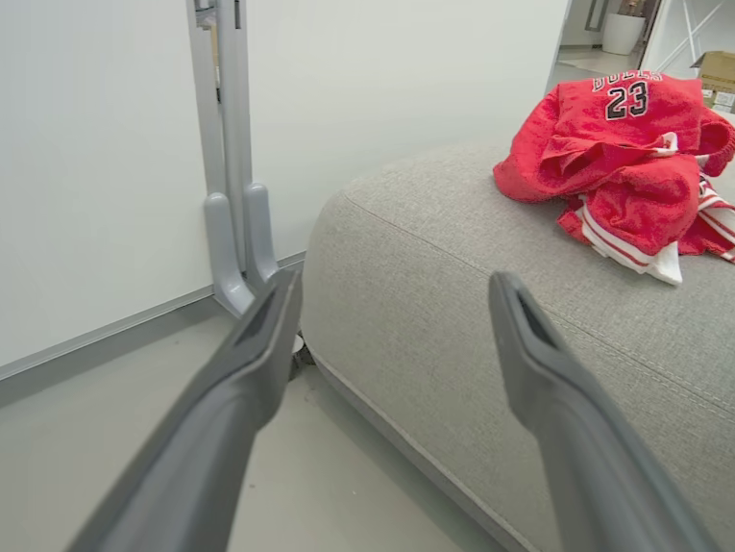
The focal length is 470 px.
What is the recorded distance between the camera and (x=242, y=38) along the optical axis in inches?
24.97

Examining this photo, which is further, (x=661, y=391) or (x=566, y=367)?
(x=661, y=391)

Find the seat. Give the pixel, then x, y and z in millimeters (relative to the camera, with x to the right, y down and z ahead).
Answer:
(629, 382), at (190, 77, 335)

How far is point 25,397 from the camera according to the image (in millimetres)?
659

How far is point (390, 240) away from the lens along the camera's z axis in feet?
1.568

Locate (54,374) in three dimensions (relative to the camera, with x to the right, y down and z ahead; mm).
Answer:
(-453, 143, 692)

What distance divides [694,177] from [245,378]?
38.5 centimetres

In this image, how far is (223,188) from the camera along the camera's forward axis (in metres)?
0.721

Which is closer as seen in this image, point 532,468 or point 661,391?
point 661,391

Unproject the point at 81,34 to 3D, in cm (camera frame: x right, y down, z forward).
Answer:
(-31.2, -26.5, 50.6)

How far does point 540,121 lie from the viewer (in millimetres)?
457

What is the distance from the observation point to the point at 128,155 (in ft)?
1.967

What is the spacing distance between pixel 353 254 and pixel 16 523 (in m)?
0.475

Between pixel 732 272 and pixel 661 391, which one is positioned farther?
pixel 732 272

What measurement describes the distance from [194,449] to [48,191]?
2.010ft

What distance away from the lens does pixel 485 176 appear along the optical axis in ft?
1.715

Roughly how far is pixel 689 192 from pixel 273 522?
20.89 inches

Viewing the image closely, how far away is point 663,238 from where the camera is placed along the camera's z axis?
34.5cm
